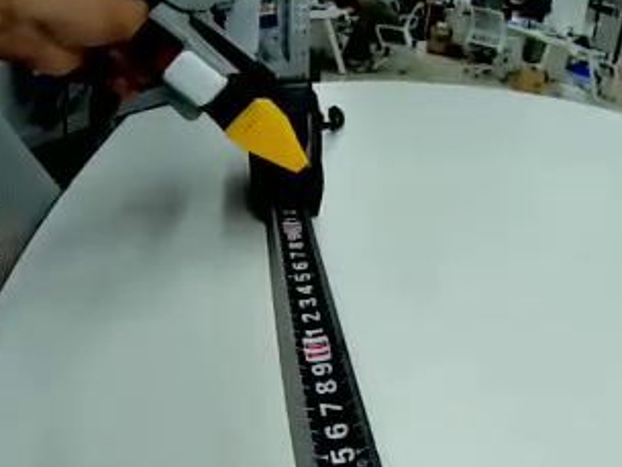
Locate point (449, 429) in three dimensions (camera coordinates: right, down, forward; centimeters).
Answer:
(5.3, 7.4, 14.6)

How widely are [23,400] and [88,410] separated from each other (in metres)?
0.045

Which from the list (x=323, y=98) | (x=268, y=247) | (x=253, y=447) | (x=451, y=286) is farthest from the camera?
(x=323, y=98)

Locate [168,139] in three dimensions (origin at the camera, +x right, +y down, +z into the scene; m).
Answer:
(-0.155, -0.109, 0.448)

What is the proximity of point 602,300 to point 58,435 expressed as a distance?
29.3 cm

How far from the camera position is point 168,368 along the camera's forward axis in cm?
18.0

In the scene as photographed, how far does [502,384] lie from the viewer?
0.535 feet

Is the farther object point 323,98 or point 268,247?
point 323,98

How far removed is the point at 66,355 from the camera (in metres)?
0.191

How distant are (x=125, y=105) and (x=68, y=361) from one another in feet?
3.152

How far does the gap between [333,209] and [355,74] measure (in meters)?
3.769

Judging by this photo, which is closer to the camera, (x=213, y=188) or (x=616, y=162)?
(x=213, y=188)

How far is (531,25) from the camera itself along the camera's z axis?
4197mm

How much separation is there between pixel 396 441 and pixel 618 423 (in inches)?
4.09

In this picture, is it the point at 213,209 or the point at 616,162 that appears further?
the point at 616,162

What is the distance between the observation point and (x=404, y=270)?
9.10 inches

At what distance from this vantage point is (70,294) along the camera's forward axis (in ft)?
0.764

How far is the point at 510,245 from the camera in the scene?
0.833ft

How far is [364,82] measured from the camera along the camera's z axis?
2.064 feet

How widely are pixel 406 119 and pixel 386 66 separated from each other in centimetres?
383.1

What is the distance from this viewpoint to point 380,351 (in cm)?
18.2

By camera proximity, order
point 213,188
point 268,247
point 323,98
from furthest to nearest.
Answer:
point 323,98 > point 213,188 > point 268,247

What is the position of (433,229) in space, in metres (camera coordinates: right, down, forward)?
(0.077, -0.004, 0.268)
